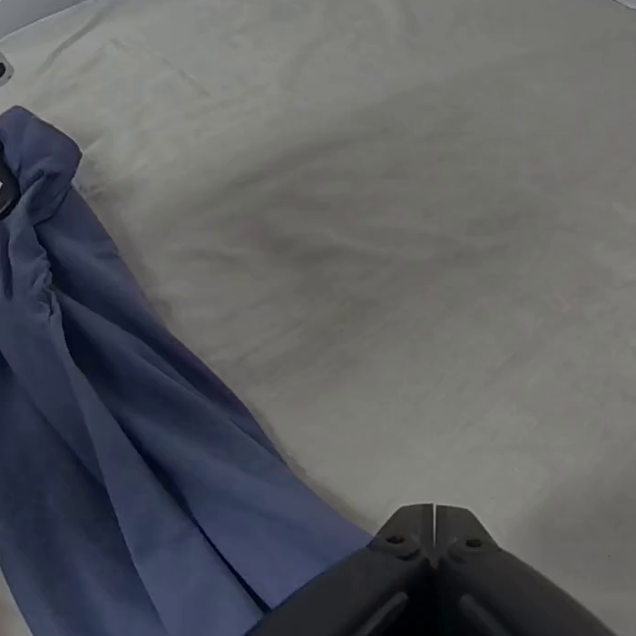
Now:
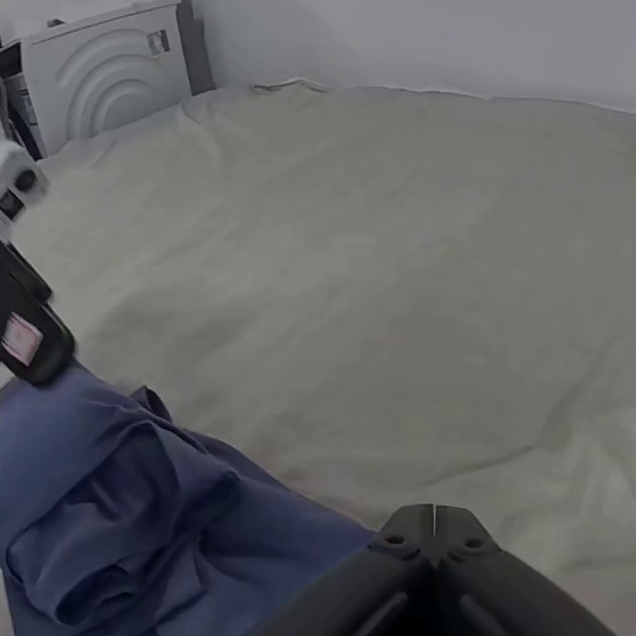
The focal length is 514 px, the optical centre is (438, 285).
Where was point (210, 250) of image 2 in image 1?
[392, 153]
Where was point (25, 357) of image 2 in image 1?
moved
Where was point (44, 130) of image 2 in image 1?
out of view
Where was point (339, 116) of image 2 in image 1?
[545, 9]
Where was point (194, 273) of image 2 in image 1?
[369, 184]
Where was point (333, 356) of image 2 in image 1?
[594, 407]
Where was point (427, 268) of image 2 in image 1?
out of view
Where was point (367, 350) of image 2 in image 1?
out of view
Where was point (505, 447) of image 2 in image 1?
out of view
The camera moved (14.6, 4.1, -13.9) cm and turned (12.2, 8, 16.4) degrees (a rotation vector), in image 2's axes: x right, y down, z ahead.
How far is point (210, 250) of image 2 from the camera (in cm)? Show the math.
In image 1: (392, 153)
Lens distortion: too large to triangulate
Depth ~ 53.5 cm
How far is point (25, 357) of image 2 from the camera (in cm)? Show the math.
In image 1: it moved, so can't triangulate
Depth ~ 19.8 cm
